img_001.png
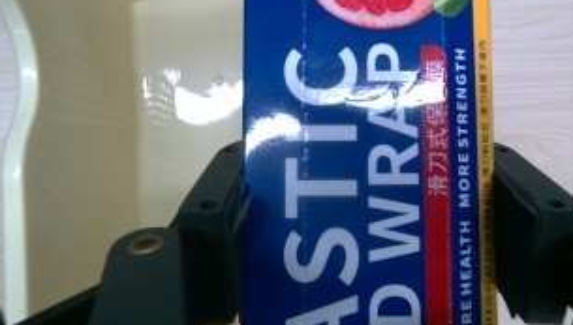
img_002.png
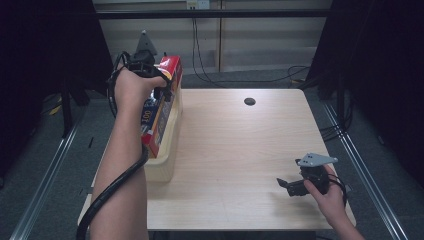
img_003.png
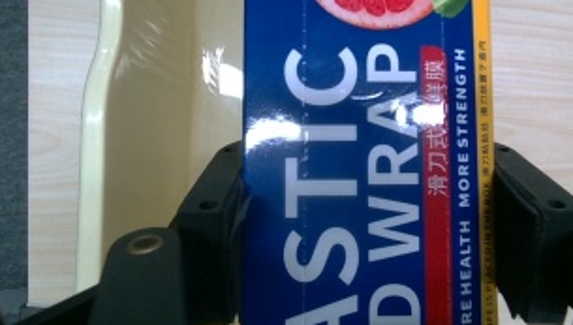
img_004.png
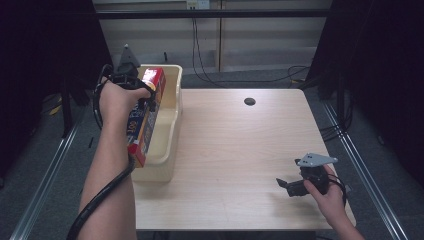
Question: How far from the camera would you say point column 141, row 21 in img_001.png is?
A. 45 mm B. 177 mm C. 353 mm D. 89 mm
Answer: C

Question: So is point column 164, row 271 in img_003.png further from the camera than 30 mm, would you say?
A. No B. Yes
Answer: B

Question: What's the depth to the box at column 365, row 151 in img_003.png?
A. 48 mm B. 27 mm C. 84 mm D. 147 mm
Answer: C

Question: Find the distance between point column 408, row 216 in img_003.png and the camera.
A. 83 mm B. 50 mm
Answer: A

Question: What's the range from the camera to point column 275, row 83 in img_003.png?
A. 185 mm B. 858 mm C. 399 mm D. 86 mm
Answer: D

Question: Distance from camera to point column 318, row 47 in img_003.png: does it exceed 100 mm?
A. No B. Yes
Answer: A

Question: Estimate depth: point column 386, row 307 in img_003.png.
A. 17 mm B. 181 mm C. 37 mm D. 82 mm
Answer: D

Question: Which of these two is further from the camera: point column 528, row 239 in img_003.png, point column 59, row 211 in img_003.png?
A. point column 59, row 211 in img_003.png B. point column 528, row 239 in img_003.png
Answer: A

